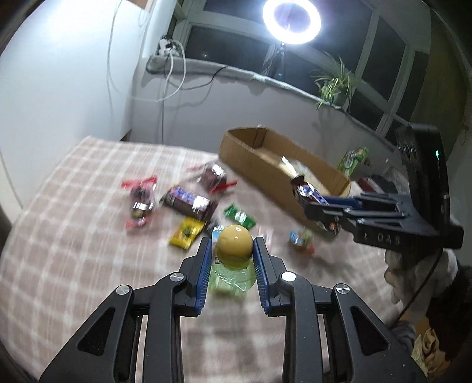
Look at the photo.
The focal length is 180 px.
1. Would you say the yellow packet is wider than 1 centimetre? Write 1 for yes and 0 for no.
1
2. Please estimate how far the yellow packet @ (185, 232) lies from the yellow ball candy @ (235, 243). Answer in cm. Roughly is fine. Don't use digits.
Eleven centimetres.
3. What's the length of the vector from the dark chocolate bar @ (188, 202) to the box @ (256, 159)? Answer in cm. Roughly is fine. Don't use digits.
Fourteen centimetres.
